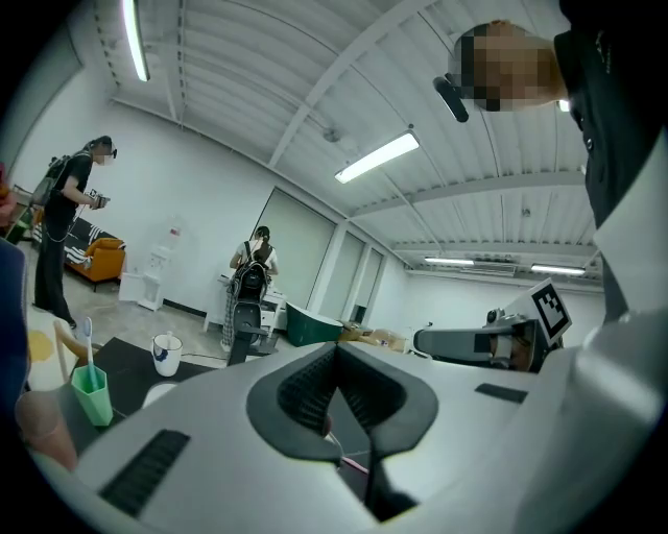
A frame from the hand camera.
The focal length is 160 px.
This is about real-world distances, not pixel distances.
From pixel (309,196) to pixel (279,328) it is 2.57 m.
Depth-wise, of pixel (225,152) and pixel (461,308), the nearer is pixel (225,152).
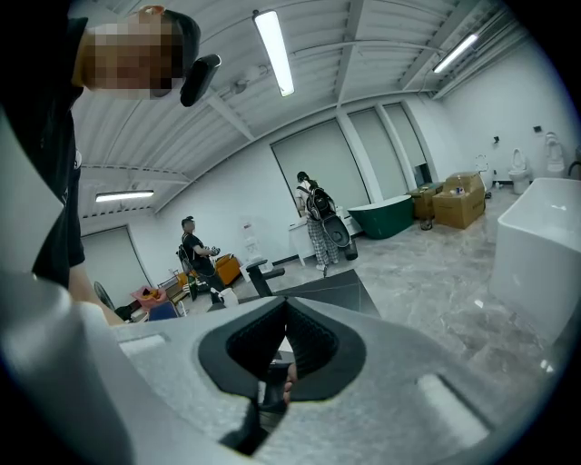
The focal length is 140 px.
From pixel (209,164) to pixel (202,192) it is 0.71 m.
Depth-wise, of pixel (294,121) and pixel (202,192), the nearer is pixel (294,121).
